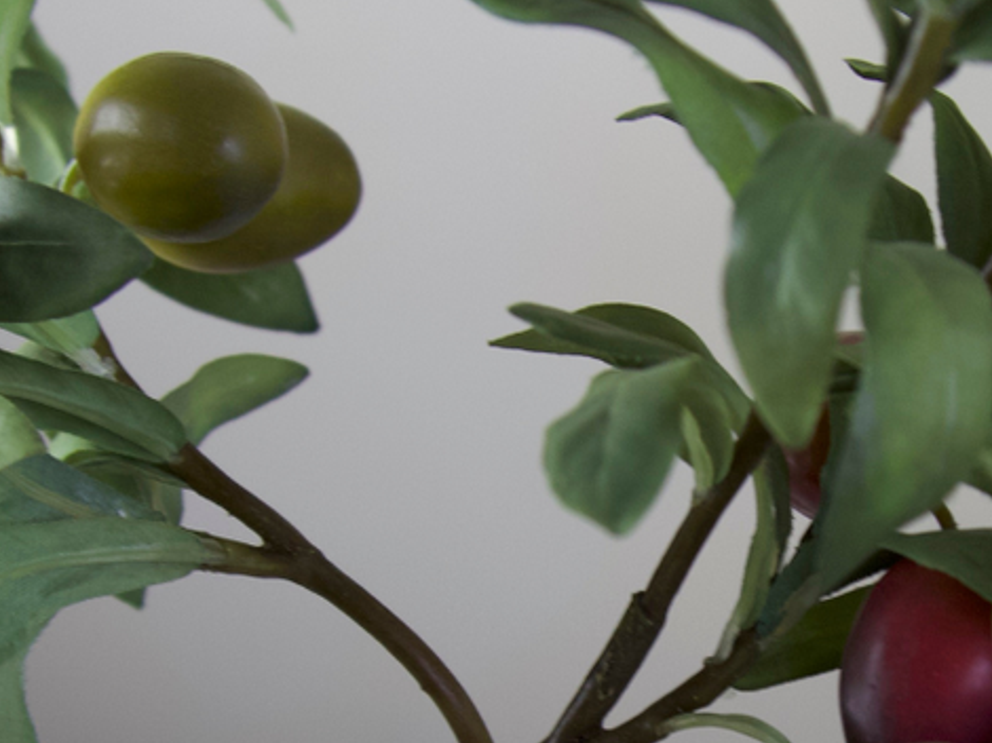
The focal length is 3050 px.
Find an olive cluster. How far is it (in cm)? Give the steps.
Position in the image: (212, 165)
Endpoints: (81, 112), (349, 216)
Apparent size = √((349 − 81)² + (216 − 112)²) = 287 px
Real size ≈ 2.7 cm
Distance from the camera = focal length × real size / apparent size = 3050 × 2.7 / 287 = 28.7 cm
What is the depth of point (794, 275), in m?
0.219
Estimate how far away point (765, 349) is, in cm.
21.9
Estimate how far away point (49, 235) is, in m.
0.272
